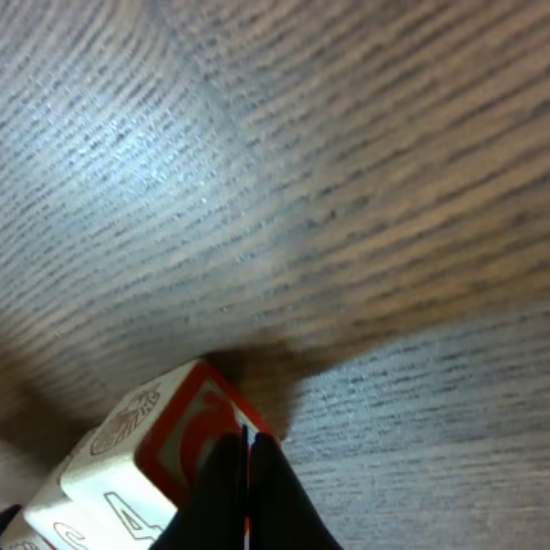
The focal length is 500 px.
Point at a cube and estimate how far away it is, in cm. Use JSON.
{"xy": [132, 471], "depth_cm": 8.7}
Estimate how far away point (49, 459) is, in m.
0.169
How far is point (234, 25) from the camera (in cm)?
7.0
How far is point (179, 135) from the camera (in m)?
0.083
